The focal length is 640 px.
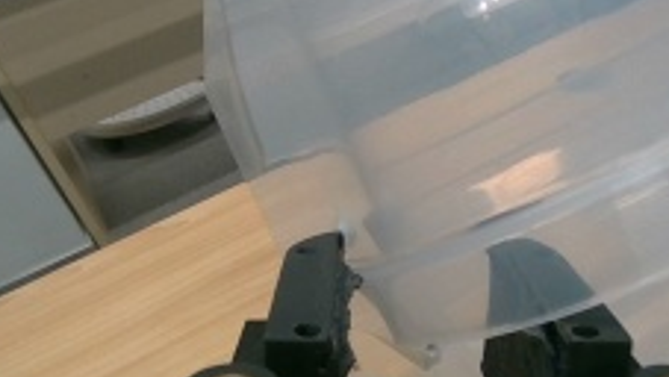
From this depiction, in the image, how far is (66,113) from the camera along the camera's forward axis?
4.490ft

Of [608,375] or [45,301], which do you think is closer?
[608,375]

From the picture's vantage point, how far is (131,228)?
161.5 cm

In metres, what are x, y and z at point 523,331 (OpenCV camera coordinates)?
(0.026, 0.020, 0.086)

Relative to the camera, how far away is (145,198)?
1710mm

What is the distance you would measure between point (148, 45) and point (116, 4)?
10.1 centimetres

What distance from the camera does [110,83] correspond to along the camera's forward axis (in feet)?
4.540

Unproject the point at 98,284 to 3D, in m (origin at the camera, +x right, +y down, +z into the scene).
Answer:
(-0.168, 0.069, 0.456)

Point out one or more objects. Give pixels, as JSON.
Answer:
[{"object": "lid", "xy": [611, 86]}]

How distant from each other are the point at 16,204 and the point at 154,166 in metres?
0.517

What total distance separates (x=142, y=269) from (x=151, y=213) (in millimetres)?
1238

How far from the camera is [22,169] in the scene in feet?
4.401

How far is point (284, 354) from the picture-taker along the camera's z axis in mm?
76

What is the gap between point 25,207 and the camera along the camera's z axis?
137.2 centimetres

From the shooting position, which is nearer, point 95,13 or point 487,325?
point 487,325

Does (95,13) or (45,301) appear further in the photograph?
(95,13)

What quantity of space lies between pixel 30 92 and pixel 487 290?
1.398 metres

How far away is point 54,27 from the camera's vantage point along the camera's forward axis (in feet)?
4.253
